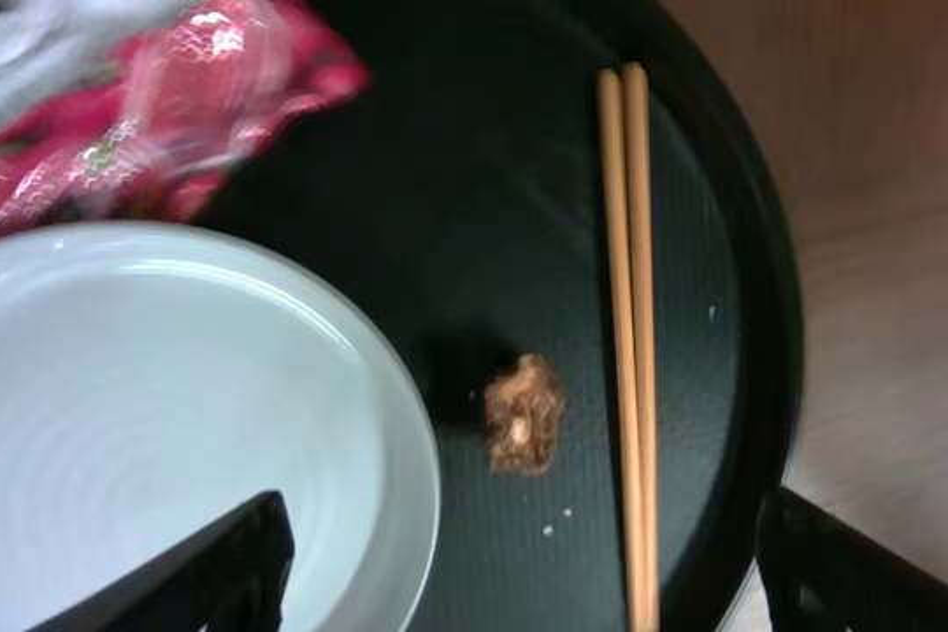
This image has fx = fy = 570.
Q: Would the test x > width / 2 evaluate to true for the white plate at 185,383?
A: no
Q: If you covered the half of the photo that doesn't show the part of the white plate at 185,383, which half would stay visible, right or left?
A: left
